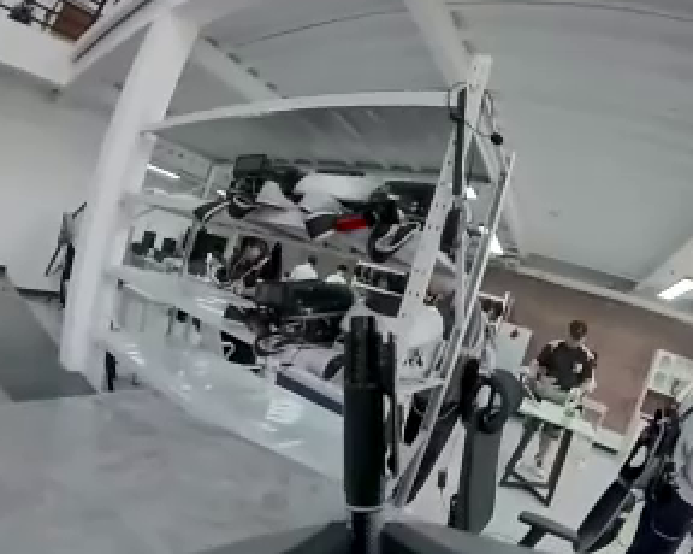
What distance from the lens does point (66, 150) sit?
464.8 cm

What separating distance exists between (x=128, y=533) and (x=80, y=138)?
6335mm

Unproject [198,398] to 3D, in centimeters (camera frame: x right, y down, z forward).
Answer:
(-67.9, 53.0, 152.1)

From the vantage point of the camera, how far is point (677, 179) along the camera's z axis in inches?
94.69

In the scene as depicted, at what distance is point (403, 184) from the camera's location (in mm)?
1180

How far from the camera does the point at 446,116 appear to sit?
3.569 feet

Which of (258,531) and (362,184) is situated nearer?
(258,531)

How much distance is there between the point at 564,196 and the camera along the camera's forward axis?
3686mm

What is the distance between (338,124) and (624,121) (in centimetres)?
218.4

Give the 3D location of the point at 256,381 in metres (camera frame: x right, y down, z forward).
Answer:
(-0.517, 0.579, 1.962)

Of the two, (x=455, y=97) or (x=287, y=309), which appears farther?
(x=287, y=309)

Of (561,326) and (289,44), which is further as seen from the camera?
(561,326)

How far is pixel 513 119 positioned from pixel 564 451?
293.8 centimetres

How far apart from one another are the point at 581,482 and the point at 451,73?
4.29 metres

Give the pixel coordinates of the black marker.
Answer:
(362,425)

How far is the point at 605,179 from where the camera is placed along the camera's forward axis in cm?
300.5

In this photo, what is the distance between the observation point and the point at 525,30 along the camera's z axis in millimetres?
1849

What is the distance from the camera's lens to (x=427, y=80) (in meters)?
2.75
